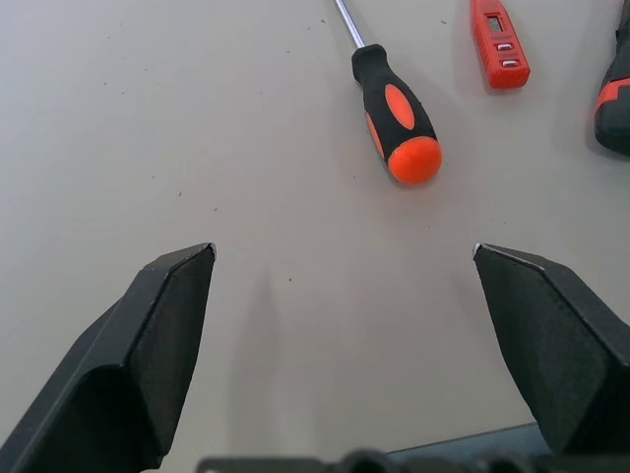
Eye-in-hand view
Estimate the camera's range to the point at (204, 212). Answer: 17.5 centimeters
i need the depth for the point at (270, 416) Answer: 12.8 centimeters
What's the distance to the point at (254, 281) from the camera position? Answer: 15.3 centimeters
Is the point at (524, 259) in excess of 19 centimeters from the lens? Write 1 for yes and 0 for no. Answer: 0
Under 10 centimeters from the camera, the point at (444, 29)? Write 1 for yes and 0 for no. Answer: 0
